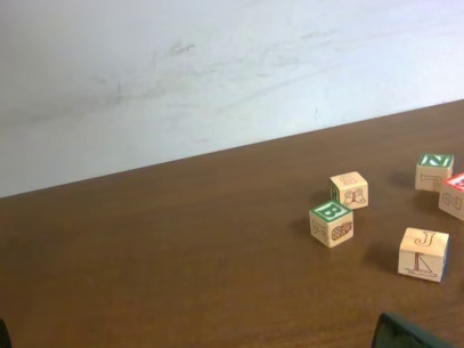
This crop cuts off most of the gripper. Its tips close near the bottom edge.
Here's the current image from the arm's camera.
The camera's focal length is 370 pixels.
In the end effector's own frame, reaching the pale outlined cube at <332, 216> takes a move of 5.2 inches right, 3.7 inches down and 9.6 inches forward.
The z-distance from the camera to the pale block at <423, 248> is 11.5 inches.
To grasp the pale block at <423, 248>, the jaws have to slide right.
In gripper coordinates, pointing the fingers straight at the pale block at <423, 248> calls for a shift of 7.2 inches right and 3.5 inches down.
